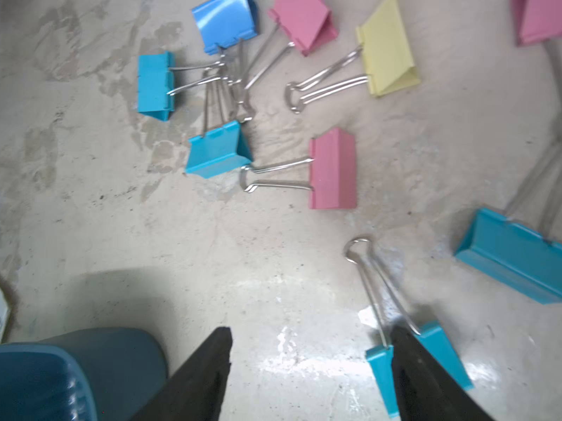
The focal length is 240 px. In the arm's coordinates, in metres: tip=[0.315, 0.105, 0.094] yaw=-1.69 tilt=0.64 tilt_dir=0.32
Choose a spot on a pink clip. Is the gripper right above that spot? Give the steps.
Pink clip: at (546, 19)
Going straight down, the gripper lands at: (347, 295)
Offset right in the picture: about 0.120 m
Offset up in the picture: about 0.158 m
Picture right, in the arm's axes = (cos(yaw), sin(yaw)) = (cos(-1.69), sin(-1.69)) = (-0.119, -0.993)
Picture up, in the arm's axes = (-sin(yaw), cos(yaw)) = (0.993, -0.119)
Move = offset right * picture right + offset up * picture up = 0.120 * (-0.119, -0.993) + 0.158 * (0.993, -0.119) = (0.143, -0.138) m
Goal = tip + move = (0.315, 0.105) + (0.143, -0.138) = (0.458, -0.033) m
Length of the move = sqrt(0.143^2 + (-0.138)^2) = 0.199 m
Lined up (within 0.02 m)? 0.199 >= 0.02, so no
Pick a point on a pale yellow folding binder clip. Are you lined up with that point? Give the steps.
Pale yellow folding binder clip: at (391, 73)
Going straight down, the gripper lands at: (347, 295)
Offset right in the picture: about 0.034 m
Offset up in the picture: about 0.141 m
Picture right, in the arm's axes = (cos(yaw), sin(yaw)) = (cos(-1.69), sin(-1.69)) = (-0.119, -0.993)
Picture up, in the arm's axes = (-sin(yaw), cos(yaw)) = (0.993, -0.119)
Move = offset right * picture right + offset up * picture up = 0.034 * (-0.119, -0.993) + 0.141 * (0.993, -0.119) = (0.136, -0.051) m
Goal = tip + move = (0.315, 0.105) + (0.136, -0.051) = (0.451, 0.054) m
Length of the move = sqrt(0.136^2 + (-0.051)^2) = 0.145 m
Lined up (within 0.02 m)? 0.145 >= 0.02, so no
